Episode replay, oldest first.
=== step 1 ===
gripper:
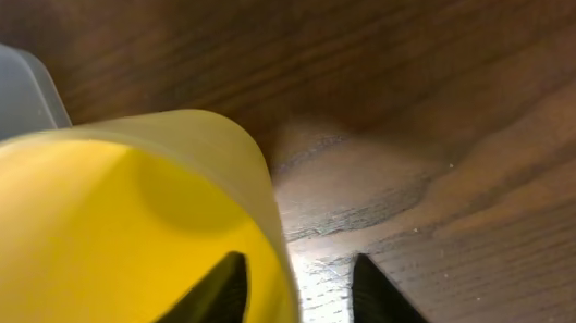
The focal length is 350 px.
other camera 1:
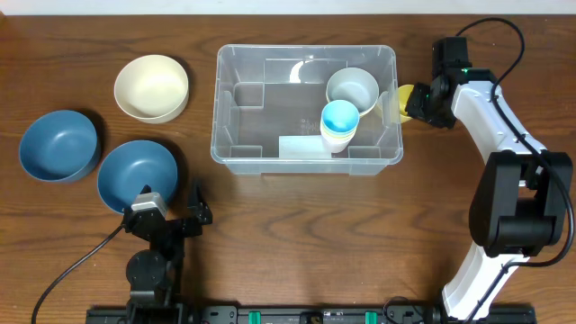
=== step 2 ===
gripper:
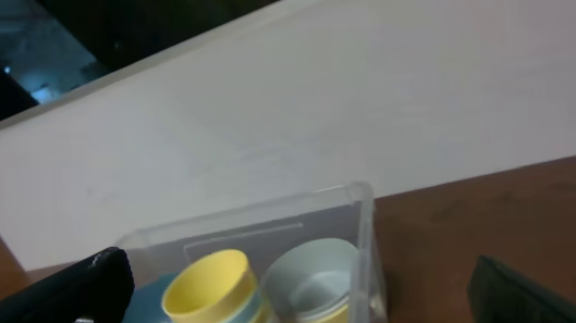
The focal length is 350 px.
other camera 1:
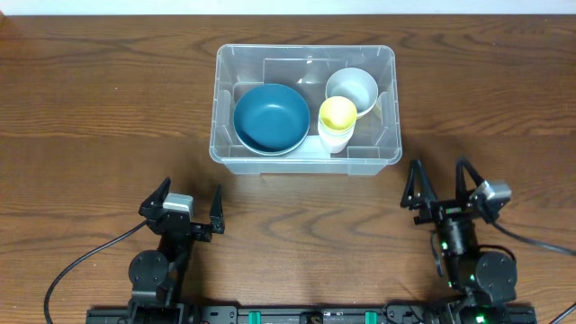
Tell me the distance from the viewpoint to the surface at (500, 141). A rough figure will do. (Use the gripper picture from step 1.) 13 centimeters.
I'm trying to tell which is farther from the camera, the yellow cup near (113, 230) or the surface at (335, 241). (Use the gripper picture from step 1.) The surface at (335, 241).
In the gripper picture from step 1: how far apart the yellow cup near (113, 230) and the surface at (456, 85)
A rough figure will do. 13 centimeters.
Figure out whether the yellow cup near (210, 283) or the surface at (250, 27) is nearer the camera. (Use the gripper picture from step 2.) The yellow cup near (210, 283).
